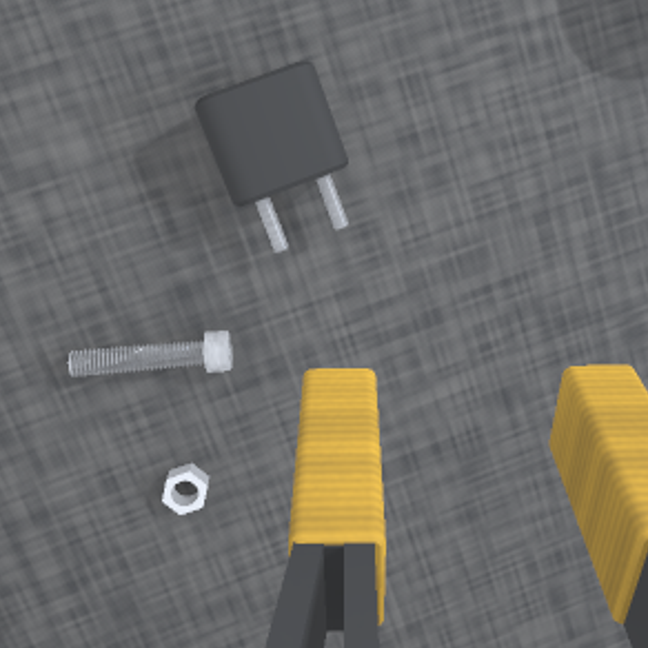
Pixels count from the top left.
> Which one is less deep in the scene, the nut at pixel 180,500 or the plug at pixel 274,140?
The plug
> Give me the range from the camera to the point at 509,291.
About 0.217 metres
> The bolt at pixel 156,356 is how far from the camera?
About 0.202 metres
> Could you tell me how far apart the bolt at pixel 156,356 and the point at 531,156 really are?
About 0.134 metres
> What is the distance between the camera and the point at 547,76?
About 0.203 metres
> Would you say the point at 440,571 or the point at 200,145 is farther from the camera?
The point at 440,571
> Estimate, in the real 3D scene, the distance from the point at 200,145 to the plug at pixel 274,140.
About 0.034 metres
